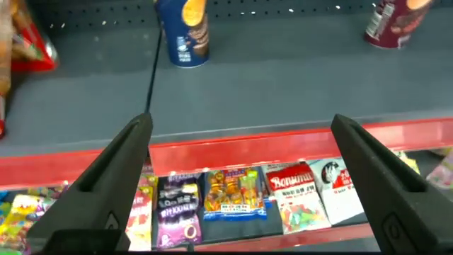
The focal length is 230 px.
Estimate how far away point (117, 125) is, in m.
0.273
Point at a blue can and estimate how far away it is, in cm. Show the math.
Position in the image: (182, 32)
Endpoints: (165, 34), (208, 32)
Span in pixels = sqrt((208 - 165)**2 + (34 - 32)**2) = 43 px
Real span ~ 6.0 cm
Distance from the camera = focal length * real span / span in pixels = 230 * 6.0 / 43 = 32.1 cm
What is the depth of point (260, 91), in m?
0.309
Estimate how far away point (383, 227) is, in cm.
8.7
